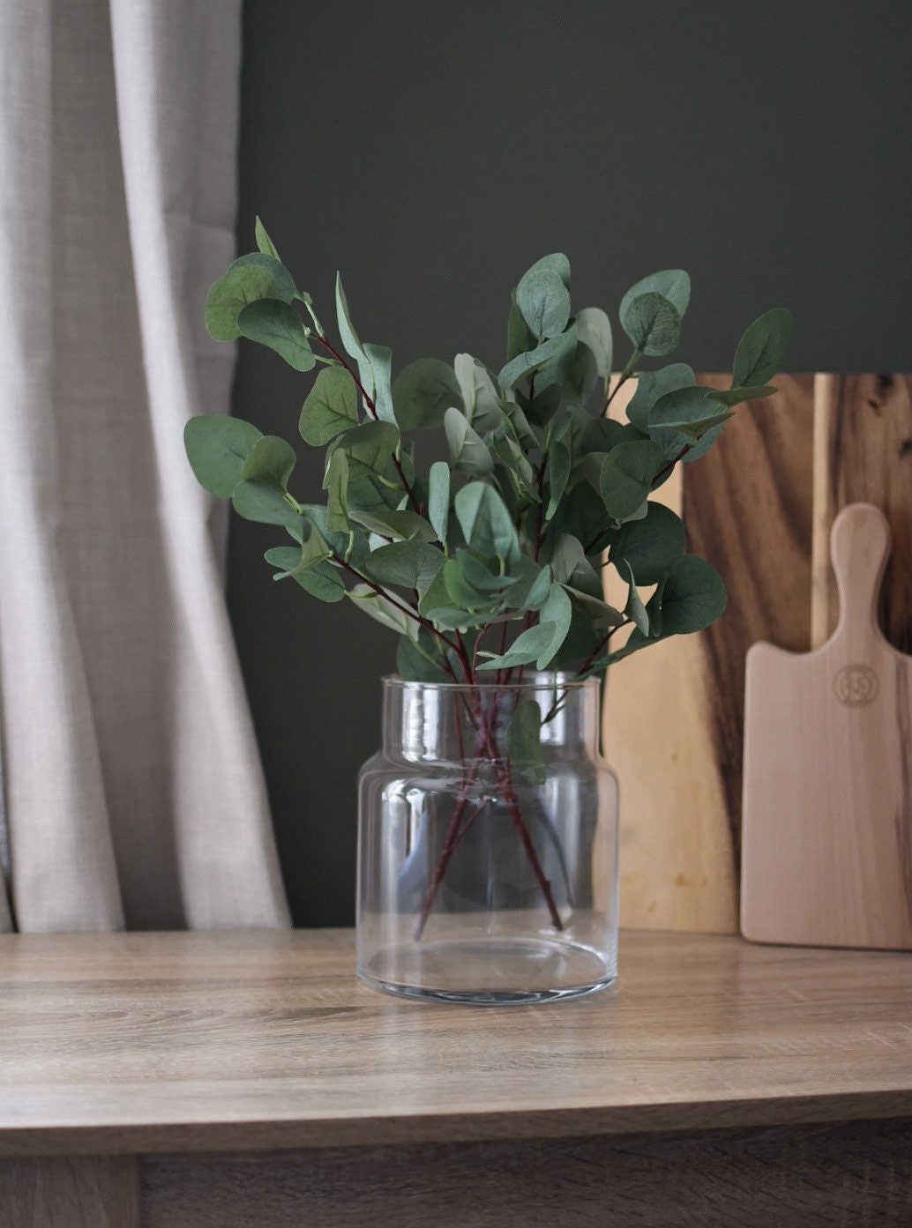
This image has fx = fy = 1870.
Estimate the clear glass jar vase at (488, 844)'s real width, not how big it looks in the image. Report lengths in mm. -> Something like 163 mm.
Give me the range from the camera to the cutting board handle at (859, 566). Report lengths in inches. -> I'd say 52.4 in.
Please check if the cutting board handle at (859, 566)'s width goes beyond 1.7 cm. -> Yes
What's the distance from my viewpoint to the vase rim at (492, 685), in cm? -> Around 118.0 cm.
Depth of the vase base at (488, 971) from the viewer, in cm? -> 118.1 cm.
